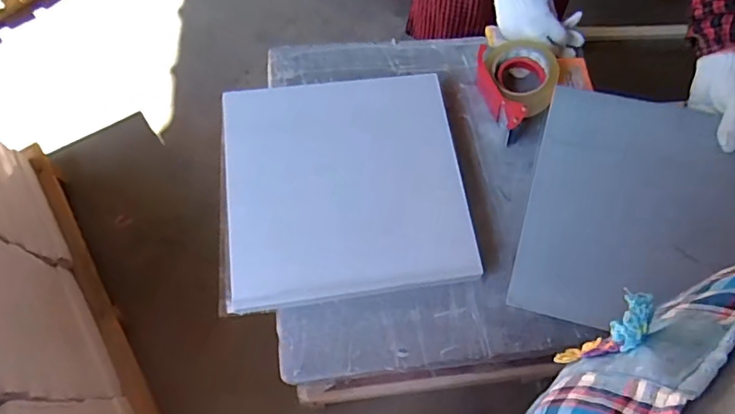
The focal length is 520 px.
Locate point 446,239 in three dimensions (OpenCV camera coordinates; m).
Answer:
(0.103, 0.042, 0.672)

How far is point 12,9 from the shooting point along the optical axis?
63.18 inches

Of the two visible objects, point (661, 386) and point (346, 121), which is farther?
point (346, 121)

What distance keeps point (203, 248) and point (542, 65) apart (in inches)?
38.23

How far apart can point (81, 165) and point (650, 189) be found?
1.307 m

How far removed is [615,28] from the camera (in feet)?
4.984

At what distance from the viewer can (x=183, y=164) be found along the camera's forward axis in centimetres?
153.6

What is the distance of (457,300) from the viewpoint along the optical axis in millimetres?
670

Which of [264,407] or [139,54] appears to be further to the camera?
[139,54]

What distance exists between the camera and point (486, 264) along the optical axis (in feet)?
2.246

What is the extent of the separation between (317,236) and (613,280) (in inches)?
15.85

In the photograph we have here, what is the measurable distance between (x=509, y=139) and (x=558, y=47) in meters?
0.203

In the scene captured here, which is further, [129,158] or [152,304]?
[129,158]

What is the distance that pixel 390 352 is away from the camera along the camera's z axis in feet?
2.121

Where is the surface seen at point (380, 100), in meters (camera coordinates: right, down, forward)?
(0.019, -0.152, 0.733)

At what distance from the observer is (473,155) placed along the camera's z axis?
2.499 ft

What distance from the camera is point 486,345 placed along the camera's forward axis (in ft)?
2.115

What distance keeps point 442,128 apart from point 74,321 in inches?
34.46

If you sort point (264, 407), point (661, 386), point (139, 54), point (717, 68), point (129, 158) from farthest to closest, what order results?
1. point (139, 54)
2. point (129, 158)
3. point (264, 407)
4. point (717, 68)
5. point (661, 386)

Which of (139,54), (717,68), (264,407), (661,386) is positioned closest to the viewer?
(661,386)

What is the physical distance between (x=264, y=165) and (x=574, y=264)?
1.444 ft

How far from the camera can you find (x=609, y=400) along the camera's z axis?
0.647ft

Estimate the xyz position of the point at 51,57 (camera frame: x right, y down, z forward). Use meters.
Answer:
(-1.024, -0.485, 1.731)
